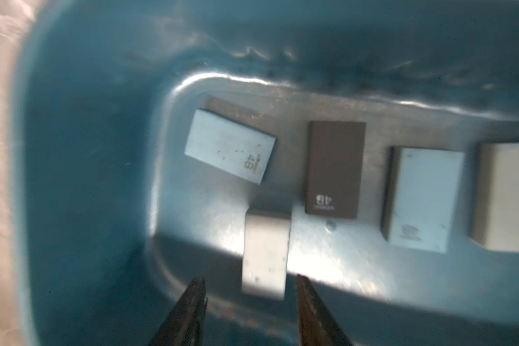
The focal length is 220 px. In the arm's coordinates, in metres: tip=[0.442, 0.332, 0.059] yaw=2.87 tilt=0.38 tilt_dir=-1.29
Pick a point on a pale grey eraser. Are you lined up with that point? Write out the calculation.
Pale grey eraser: pixel (265, 254)
Going straight down, the gripper lands at: (262, 257)
Error right in the picture ≈ 0.002 m
Error up in the picture ≈ 0.001 m
Picture right, in the arm's axes = (cos(yaw), sin(yaw)) = (cos(2.87), sin(2.87)) = (-0.963, 0.268)
Picture up, in the arm's axes = (-sin(yaw), cos(yaw)) = (-0.268, -0.963)
Move = error right × picture right + error up × picture up = 0.002 × (-0.963, 0.268) + 0.001 × (-0.268, -0.963) = (-0.002, 0.000) m
New position = tip + move = (0.442, 0.332) + (-0.002, 0.000) = (0.440, 0.332) m
Distance to move = √((-0.002)² + 0.000²) = 0.002 m
Lined up (within 0.02 m)? 0.002 < 0.02, so yes
